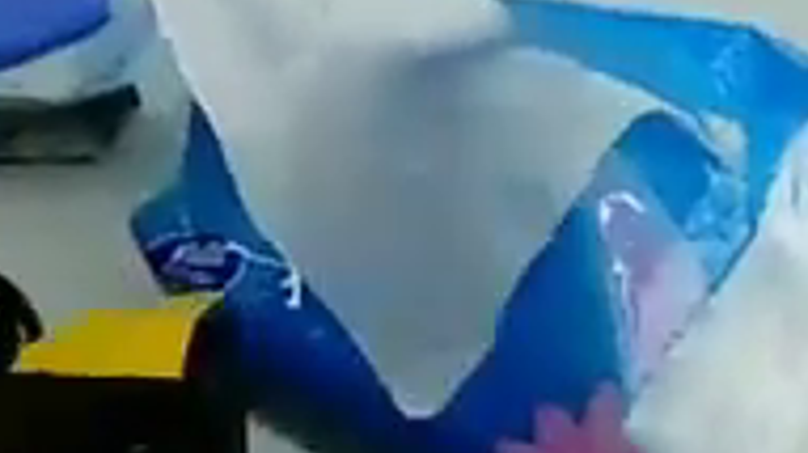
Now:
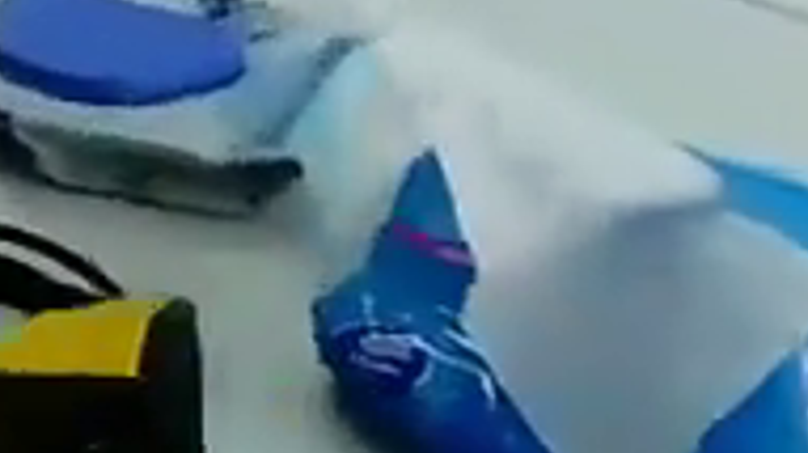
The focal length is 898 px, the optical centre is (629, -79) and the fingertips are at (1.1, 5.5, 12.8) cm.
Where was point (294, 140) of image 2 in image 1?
[133, 70]
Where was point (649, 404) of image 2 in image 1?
[449, 273]
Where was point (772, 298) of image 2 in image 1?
[560, 134]
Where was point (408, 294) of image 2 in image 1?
[211, 194]
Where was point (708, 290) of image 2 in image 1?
[494, 134]
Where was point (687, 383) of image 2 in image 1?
[486, 244]
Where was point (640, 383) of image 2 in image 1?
[438, 250]
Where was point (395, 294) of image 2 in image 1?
[204, 197]
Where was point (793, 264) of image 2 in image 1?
[586, 93]
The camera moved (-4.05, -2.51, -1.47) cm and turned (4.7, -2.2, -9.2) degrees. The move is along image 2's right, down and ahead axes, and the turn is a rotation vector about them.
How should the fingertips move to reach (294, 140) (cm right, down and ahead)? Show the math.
Same point in image 1: (133, 70)
Lens distortion: too large to triangulate
Estimated depth ≈ 24.2 cm
Right of the camera ≈ -9.7 cm
Down from the camera ≈ 6.4 cm
From the fingertips = (right, down, depth) − fingertips = (-9.7, 6.4, 24.2) − (1.1, 5.5, 12.8) = (-10.8, 0.9, 11.4) cm
Would the fingertips close on that exact spot? no
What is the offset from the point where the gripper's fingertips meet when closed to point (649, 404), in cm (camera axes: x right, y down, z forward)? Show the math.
Same point in image 1: (449, 273)
Lens distortion: too large to triangulate
Estimated depth ≈ 14.5 cm
Right of the camera ≈ 0.4 cm
Down from the camera ≈ 8.7 cm
From the fingertips = (right, down, depth) − fingertips = (0.4, 8.7, 14.5) − (1.1, 5.5, 12.8) = (-0.7, 3.2, 1.7) cm
Would the fingertips close on that exact spot? no
